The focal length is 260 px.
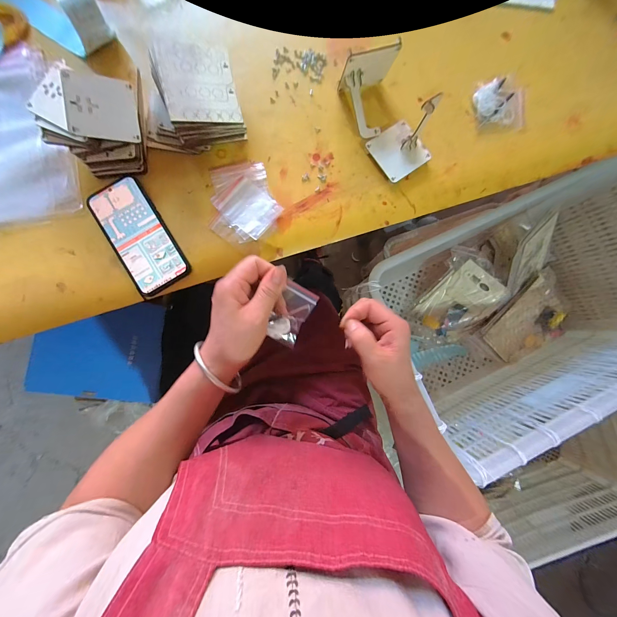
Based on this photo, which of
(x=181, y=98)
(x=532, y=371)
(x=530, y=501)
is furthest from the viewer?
(x=530, y=501)

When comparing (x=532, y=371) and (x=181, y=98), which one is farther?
(x=532, y=371)

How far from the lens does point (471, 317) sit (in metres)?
0.74

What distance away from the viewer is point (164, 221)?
1.223 feet

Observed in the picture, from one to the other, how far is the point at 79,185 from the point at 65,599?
0.45 metres

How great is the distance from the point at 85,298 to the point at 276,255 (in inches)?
10.80

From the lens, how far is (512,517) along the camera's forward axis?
0.88m

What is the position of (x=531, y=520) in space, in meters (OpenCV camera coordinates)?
(0.741, 0.705, 0.875)

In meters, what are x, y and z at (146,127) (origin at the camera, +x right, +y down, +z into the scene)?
(-0.224, -0.251, 0.365)

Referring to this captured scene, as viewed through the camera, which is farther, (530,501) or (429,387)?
(530,501)

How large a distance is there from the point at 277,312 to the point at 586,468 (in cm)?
137.6

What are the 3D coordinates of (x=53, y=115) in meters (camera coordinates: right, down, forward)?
(-0.325, -0.246, 0.336)

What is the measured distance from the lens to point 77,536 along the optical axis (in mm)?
231

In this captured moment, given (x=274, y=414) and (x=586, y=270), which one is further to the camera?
(x=586, y=270)

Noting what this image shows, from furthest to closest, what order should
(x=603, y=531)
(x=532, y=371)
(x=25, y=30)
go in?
(x=603, y=531) > (x=532, y=371) > (x=25, y=30)

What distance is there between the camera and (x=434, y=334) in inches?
30.65

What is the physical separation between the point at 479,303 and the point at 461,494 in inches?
21.86

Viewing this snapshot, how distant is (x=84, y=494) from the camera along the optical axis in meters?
0.27

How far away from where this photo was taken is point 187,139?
35.1 centimetres

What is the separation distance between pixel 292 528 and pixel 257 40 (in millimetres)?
624

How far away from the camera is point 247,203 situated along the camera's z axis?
379 mm

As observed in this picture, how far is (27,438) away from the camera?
3.273ft

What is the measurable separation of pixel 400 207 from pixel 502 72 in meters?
0.28
